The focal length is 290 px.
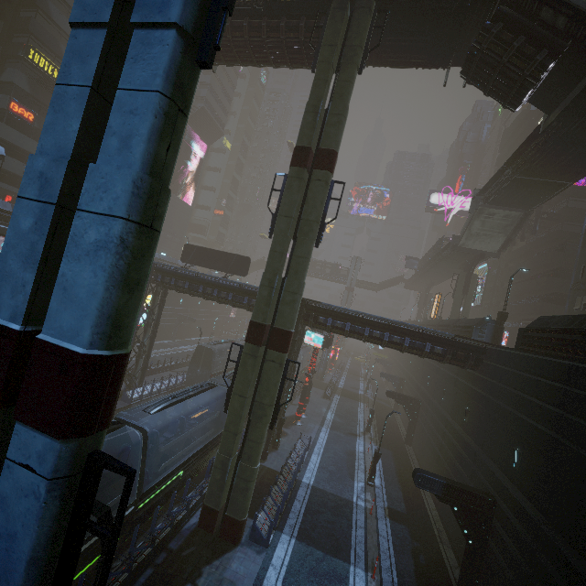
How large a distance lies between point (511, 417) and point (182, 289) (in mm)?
23067

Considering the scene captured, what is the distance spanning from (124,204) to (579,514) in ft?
50.0

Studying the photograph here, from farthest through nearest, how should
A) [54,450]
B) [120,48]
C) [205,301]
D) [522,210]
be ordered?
[205,301] > [522,210] > [120,48] > [54,450]

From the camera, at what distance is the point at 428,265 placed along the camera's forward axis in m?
50.8

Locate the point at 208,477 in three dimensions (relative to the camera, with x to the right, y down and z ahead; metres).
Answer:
(-5.05, 11.01, 17.48)

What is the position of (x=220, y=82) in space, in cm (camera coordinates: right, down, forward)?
(-1533, -4424, 6169)

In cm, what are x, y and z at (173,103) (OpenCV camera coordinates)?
(-165, -262, 404)

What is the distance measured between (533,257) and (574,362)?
3650 cm

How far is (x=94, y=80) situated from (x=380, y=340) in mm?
19539

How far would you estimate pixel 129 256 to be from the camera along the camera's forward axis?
3898 millimetres

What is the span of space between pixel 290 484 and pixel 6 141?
44501mm

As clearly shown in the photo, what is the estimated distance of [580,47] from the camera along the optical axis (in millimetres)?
14203

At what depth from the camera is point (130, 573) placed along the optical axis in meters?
10.5

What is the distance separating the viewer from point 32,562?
3.66 m

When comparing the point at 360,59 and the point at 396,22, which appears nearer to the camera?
the point at 360,59

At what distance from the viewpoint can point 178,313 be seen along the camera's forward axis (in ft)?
171

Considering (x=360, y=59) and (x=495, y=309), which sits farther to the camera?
(x=495, y=309)

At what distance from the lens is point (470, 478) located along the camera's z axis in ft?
54.9

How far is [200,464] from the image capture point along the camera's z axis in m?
17.8

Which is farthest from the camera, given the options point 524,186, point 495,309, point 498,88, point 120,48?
point 495,309

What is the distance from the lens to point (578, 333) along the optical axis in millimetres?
11836

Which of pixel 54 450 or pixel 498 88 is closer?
pixel 54 450

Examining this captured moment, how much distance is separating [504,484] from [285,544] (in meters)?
10.7
